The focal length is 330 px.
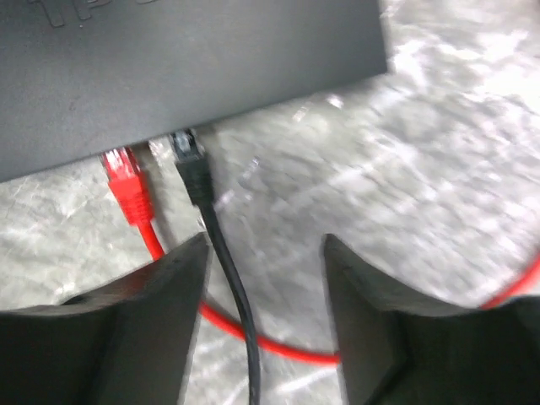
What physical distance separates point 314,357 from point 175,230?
0.358ft

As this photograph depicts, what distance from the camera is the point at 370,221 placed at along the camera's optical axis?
6.83 inches

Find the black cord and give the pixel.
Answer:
(237, 296)

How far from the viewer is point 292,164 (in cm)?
16.0

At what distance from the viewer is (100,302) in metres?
0.073

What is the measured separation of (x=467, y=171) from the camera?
0.172m

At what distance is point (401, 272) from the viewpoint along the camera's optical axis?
185 millimetres

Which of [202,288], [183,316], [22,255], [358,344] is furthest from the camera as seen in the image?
[22,255]

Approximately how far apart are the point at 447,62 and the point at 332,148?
6.7 cm

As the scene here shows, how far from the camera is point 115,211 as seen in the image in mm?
157

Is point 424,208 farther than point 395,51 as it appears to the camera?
Yes

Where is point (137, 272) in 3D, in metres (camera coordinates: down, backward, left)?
(0.021, -0.097, 0.041)

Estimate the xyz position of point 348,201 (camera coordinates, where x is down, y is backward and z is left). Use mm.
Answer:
(0, -169, -36)

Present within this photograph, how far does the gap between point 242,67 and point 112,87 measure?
47mm

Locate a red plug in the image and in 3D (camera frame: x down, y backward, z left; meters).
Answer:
(124, 186), at (-0.006, -0.137, 0.063)

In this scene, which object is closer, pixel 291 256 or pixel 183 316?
pixel 183 316

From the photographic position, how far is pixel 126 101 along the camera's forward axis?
120 millimetres

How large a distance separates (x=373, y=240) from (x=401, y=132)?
5.7cm

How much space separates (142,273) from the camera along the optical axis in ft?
0.314

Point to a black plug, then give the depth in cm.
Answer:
[191,165], 14.0 cm

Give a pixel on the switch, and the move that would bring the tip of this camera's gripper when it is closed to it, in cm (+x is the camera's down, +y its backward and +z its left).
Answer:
(186, 67), offset (-6.6, 3.0, 2.7)
